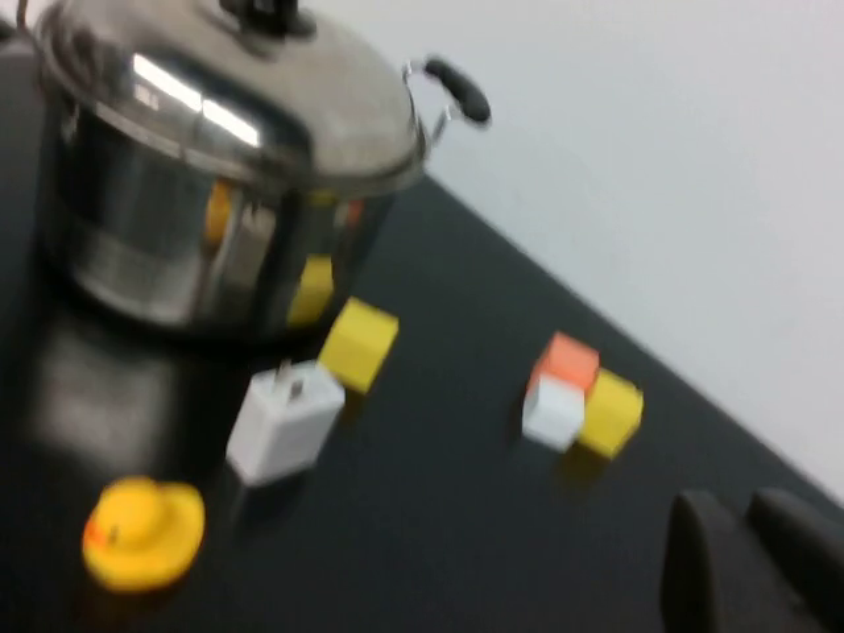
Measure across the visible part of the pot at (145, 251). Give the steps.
Real span ≈ 22.1 cm
Edge pixels: (38, 174), (423, 174)
Span in pixels = 423 - 38 = 385 px
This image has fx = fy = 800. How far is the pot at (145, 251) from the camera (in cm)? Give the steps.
Distance = focal length · real span / span in pixels = 800 · 22.1 / 385 = 45.9 cm
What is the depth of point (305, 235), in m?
0.446
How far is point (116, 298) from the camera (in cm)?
46.0
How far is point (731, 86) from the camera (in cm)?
60.6
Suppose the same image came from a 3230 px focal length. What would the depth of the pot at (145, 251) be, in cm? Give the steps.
Distance = focal length · real span / span in pixels = 3230 · 22.1 / 385 = 185.4 cm
